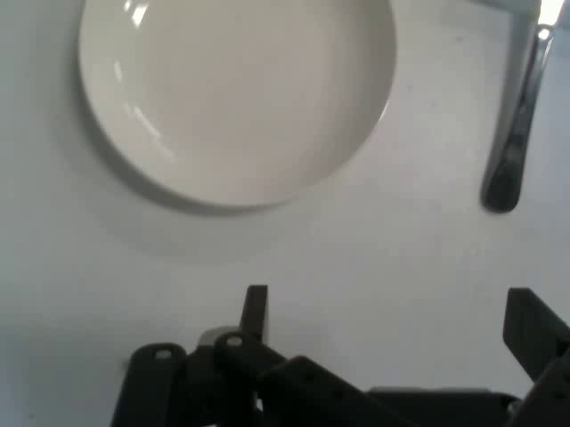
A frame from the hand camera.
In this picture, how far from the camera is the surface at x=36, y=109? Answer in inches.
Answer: 12.7 inches.
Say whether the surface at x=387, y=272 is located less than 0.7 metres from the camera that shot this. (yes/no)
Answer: Yes.
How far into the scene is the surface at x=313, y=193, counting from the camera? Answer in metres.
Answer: 0.332 metres.
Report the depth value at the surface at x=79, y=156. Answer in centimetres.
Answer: 32.3 centimetres.
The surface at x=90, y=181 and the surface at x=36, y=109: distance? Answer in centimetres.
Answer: 5.3 centimetres.
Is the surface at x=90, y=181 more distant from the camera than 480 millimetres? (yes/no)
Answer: No.
